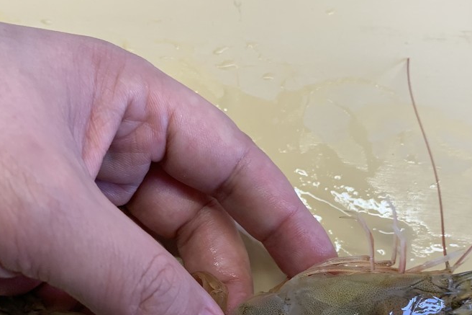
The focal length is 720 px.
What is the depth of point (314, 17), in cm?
24.2
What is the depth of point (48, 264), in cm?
14.6
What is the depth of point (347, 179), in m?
0.22
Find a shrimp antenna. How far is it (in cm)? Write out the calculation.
Pixel: (432, 160)
Endpoints: (406, 58), (449, 267)
Size in the image = √((449 - 406)² + (267 - 58)²) = 213 px
Physical size ≈ 6.5 cm
Depth = focal length · physical size / size in the image = 720 · 6.5 / 213 = 22.0 cm
